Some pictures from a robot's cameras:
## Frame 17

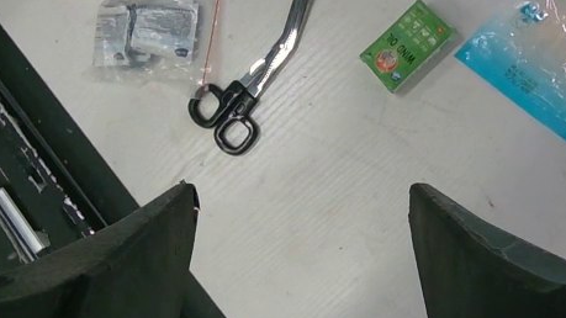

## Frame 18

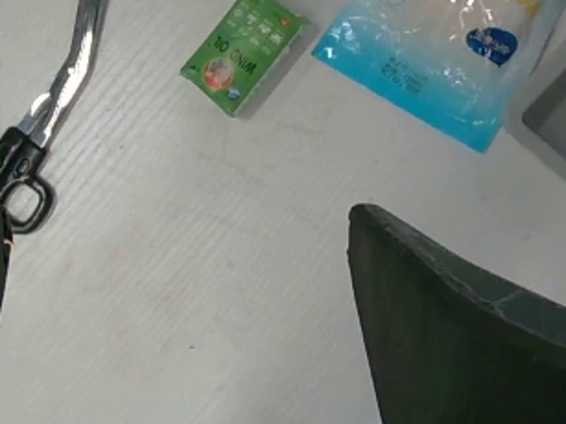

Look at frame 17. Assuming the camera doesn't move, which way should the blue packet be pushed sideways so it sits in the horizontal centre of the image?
Left
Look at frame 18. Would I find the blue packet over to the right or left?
Right
